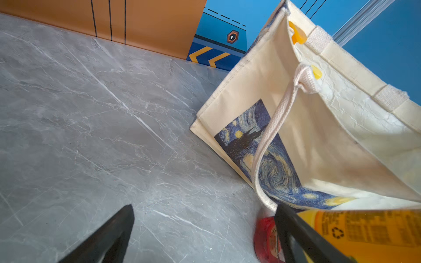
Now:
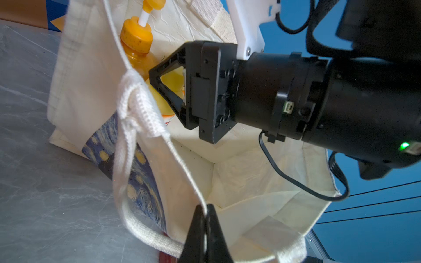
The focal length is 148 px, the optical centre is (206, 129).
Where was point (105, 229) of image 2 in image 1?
[218, 199]
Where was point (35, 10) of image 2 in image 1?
[184, 49]
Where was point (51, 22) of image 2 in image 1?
[189, 55]
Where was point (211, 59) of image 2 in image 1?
moved
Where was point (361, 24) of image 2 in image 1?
moved
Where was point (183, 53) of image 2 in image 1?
moved
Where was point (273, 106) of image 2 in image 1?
moved
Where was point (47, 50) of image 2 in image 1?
[187, 73]
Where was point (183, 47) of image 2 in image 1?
moved
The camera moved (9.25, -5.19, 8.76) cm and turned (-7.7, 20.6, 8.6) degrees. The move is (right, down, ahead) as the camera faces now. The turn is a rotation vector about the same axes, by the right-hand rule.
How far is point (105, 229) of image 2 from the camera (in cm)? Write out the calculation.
Match in image 1: (218, 199)
Lens distortion: small, but non-square pixels can throw off triangulation
Depth: about 24.2 cm
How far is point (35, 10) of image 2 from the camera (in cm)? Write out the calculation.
Match in image 1: (184, 49)
Lens distortion: small, but non-square pixels can throw off triangulation
Depth: about 32.9 cm
